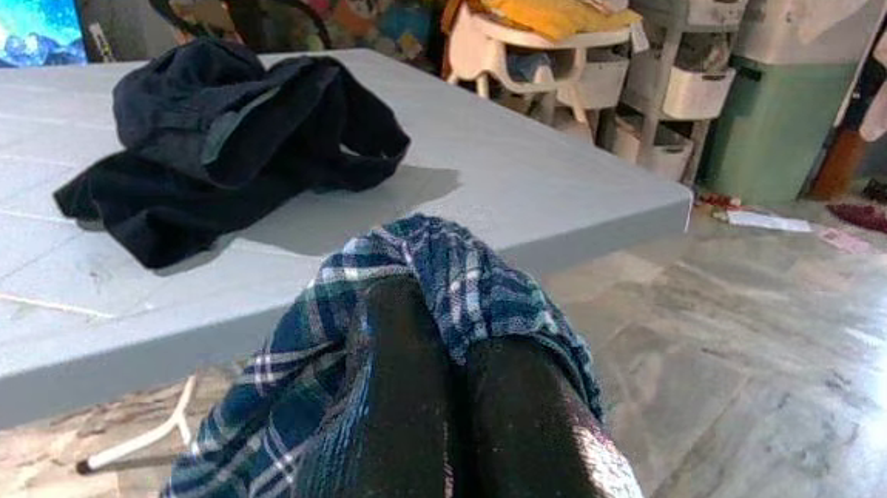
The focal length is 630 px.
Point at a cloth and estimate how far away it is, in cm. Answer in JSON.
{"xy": [227, 136], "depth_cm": 48.2}
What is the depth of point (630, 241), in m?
0.629
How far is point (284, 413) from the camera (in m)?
0.125
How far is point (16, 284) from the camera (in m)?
0.455
